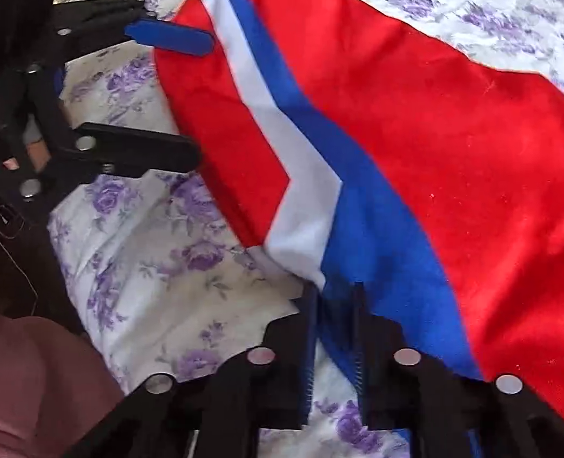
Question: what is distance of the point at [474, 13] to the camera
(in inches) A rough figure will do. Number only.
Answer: 9

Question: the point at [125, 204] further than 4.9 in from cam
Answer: yep

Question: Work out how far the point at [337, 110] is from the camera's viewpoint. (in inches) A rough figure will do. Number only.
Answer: 7

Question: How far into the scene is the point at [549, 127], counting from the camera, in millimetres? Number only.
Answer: 135

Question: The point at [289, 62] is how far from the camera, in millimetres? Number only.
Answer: 189

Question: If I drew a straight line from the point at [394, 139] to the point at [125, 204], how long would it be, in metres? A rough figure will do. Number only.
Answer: 0.16

